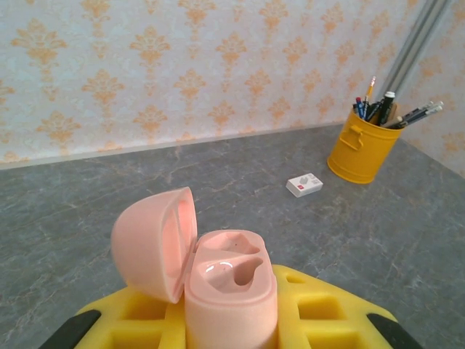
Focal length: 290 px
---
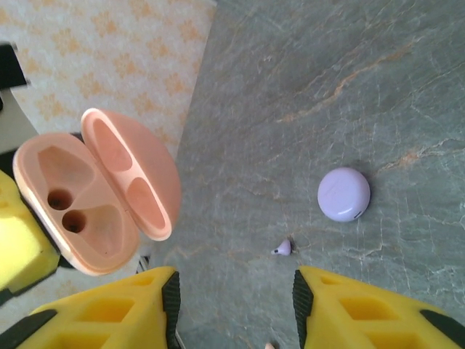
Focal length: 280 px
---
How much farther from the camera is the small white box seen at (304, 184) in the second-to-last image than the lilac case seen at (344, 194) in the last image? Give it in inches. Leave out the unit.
9

